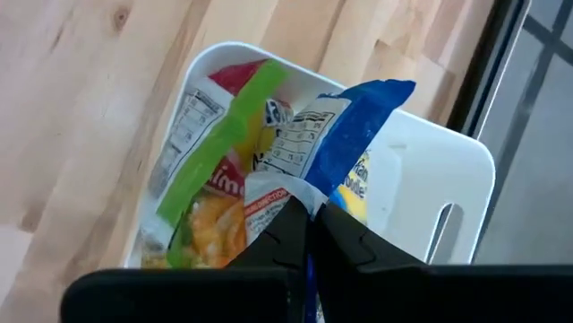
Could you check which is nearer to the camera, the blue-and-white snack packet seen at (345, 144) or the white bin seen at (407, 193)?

The blue-and-white snack packet.

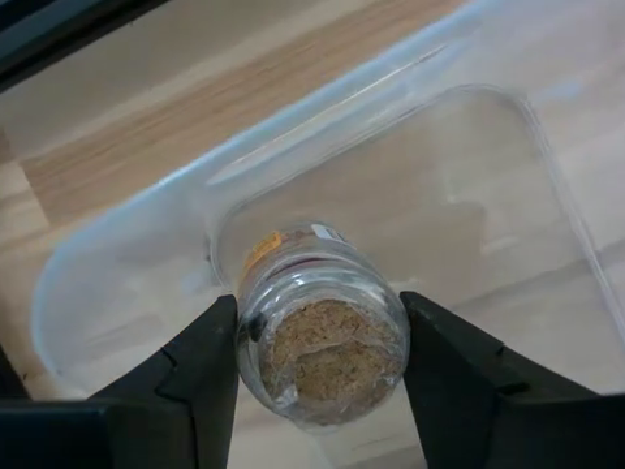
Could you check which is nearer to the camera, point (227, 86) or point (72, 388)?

Point (227, 86).

